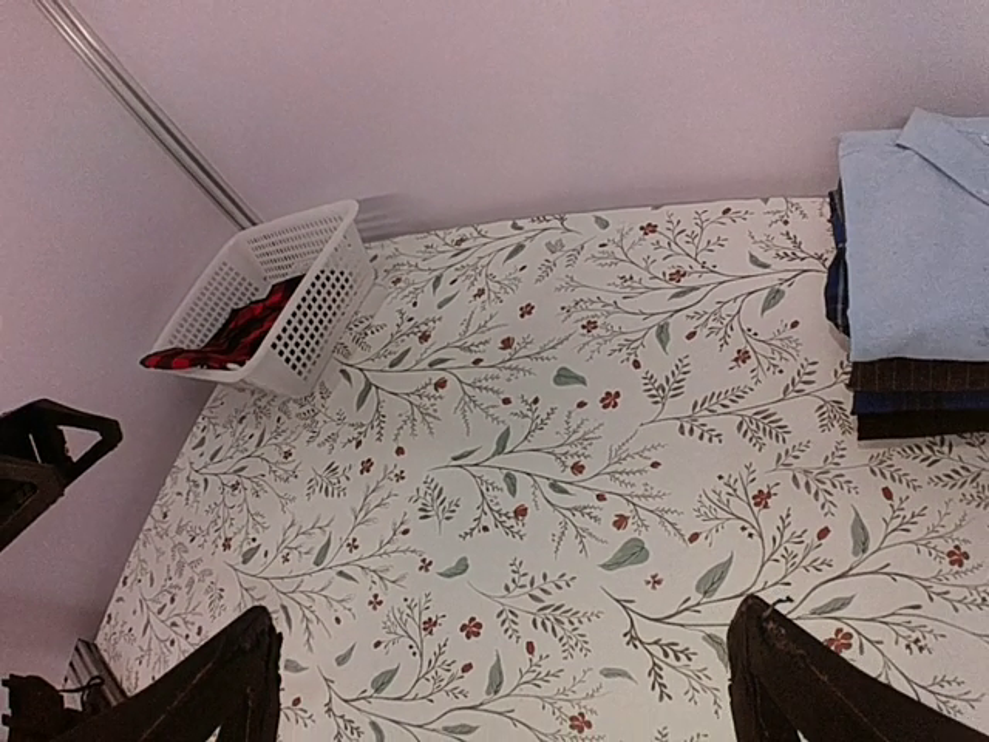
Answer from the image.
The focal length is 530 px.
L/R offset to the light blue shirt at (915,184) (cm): right 26.7
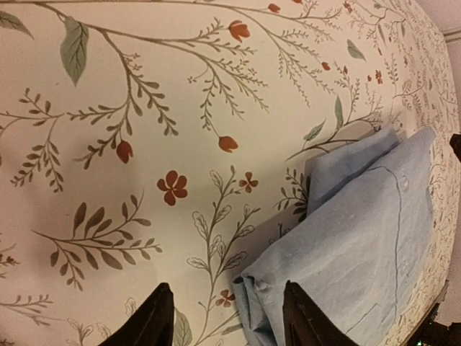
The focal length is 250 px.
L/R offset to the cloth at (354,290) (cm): right 8.4
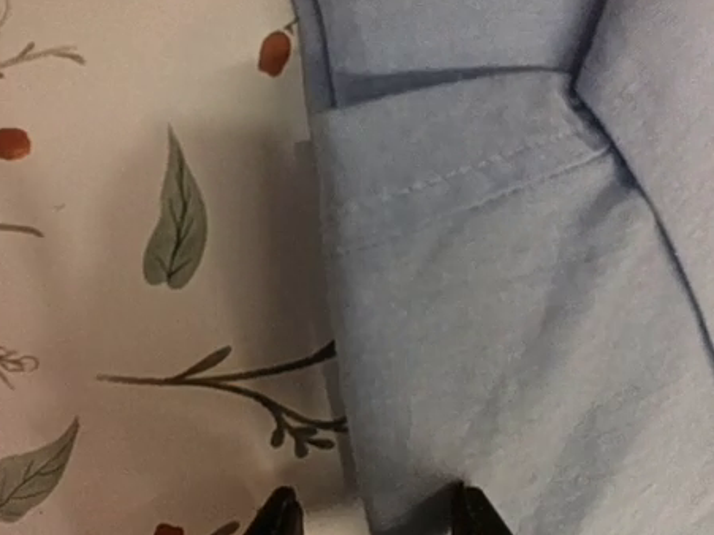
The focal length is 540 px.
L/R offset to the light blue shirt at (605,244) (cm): right 4.1
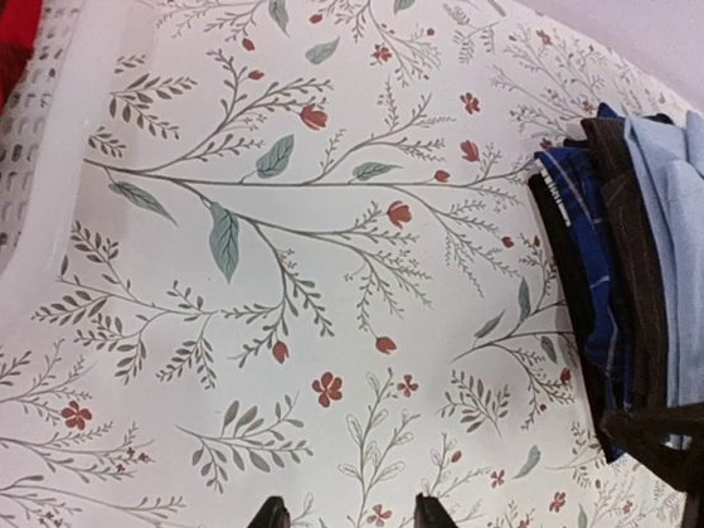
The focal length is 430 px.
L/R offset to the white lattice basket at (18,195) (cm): left 16.7
